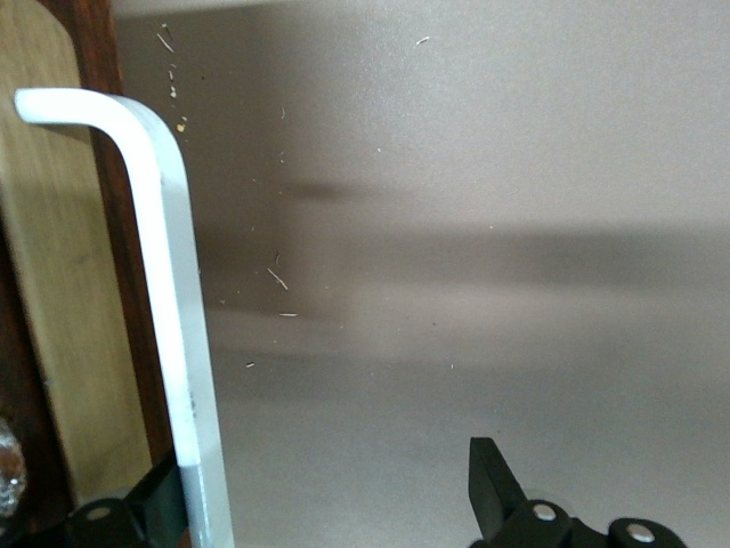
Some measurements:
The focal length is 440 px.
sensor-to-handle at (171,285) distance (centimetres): 11
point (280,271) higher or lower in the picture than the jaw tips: higher
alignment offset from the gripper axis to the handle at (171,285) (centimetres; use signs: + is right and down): -4, -6
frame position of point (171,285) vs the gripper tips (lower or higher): higher
